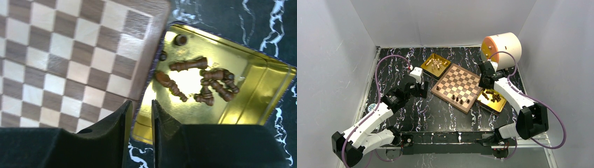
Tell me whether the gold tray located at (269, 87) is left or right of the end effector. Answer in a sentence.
The lateral correction needed for the gold tray located at (269, 87) is to the right.
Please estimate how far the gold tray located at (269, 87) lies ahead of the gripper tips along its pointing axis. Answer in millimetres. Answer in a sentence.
Moving straight along its axis, the tool tip reaches the level of the gold tray located at (269, 87) after 52 mm.
